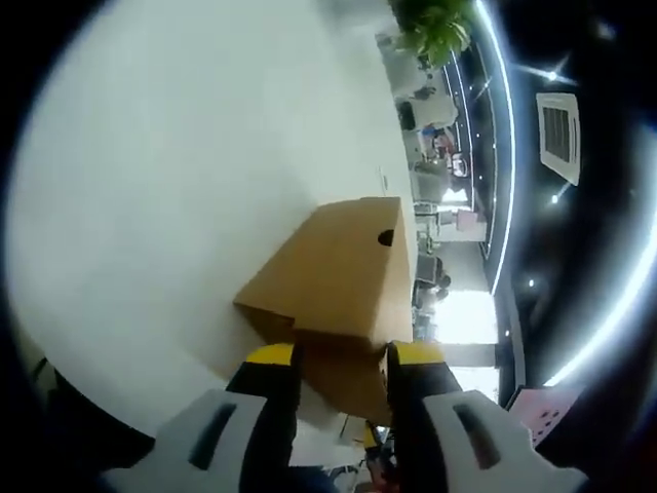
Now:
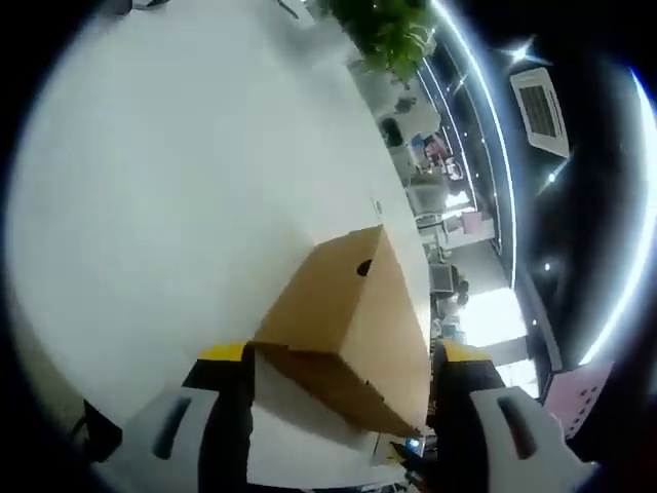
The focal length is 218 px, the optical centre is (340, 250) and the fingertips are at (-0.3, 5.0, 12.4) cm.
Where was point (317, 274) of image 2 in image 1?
[325, 235]
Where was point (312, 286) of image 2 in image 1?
[316, 247]
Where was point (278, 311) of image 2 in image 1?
[272, 271]
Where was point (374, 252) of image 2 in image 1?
[395, 223]
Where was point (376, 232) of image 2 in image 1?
[395, 204]
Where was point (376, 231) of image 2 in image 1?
[394, 203]
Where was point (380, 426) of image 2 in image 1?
[358, 410]
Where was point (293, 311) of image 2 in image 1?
[291, 273]
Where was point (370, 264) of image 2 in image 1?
[392, 235]
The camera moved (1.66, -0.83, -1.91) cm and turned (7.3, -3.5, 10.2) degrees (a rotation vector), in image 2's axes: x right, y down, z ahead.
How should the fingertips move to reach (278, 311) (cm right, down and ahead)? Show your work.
In image 1: (272, 271)
Lens distortion: too large to triangulate
Depth by eye ≈ 17.9 cm
Right of the camera ≈ -5.4 cm
Down from the camera ≈ 5.4 cm
Offset = (right, down, depth) - fingertips = (-5.4, 5.4, 17.9) - (-0.3, 5.0, 12.4) = (-5.1, 0.4, 5.5) cm
Would closing now pinch that exact spot? no
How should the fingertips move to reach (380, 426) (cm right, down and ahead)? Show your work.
In image 1: (358, 410)
Lens distortion: too large to triangulate
Depth by eye ≈ 22.3 cm
Right of the camera ≈ 5.5 cm
Down from the camera ≈ 24.4 cm
Offset = (right, down, depth) - fingertips = (5.5, 24.4, 22.3) - (-0.3, 5.0, 12.4) = (5.8, 19.4, 9.9) cm
Would closing now pinch that exact spot? no
